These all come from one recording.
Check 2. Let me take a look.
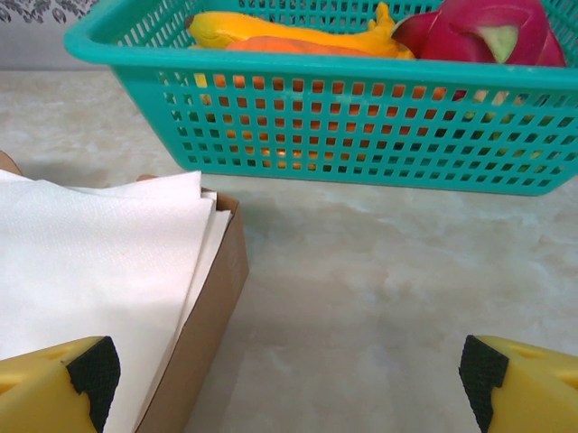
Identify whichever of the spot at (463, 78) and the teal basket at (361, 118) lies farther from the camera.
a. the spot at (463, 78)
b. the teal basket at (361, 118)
b
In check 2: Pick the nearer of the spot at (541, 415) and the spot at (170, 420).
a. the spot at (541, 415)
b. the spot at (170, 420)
a
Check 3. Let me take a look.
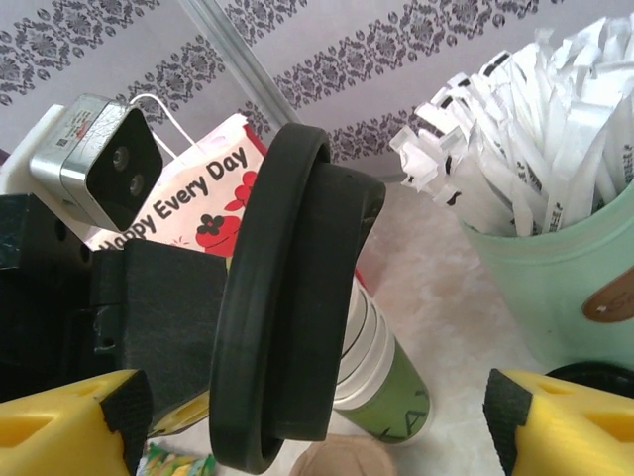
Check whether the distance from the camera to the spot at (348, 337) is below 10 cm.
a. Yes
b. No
b
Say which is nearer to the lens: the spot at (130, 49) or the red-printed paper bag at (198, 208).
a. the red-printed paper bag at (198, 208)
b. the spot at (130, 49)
a
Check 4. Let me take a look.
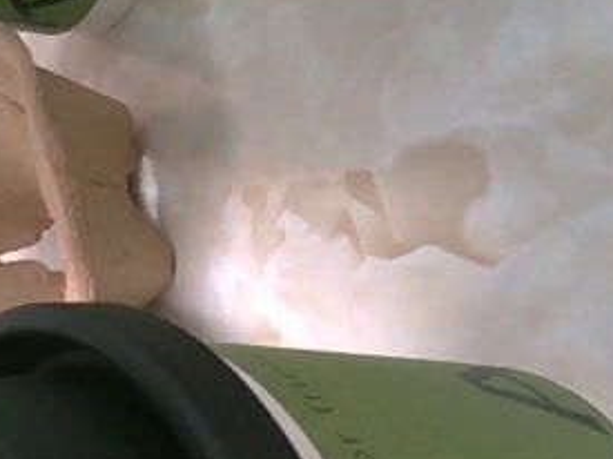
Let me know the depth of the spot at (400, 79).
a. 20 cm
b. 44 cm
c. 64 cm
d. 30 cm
a
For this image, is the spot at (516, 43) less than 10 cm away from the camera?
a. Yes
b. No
b
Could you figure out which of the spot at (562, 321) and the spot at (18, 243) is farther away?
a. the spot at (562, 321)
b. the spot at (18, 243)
b
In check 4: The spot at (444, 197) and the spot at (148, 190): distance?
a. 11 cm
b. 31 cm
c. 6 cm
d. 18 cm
a
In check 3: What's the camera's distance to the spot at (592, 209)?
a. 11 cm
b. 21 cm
b
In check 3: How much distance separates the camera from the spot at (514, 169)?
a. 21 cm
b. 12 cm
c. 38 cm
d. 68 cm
a
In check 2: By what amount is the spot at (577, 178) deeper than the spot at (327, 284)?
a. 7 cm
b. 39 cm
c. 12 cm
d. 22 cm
a
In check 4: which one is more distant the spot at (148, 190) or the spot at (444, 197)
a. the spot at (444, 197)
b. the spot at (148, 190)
b
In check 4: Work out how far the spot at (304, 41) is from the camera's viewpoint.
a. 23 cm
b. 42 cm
a
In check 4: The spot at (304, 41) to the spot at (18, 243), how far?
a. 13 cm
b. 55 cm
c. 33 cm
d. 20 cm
a
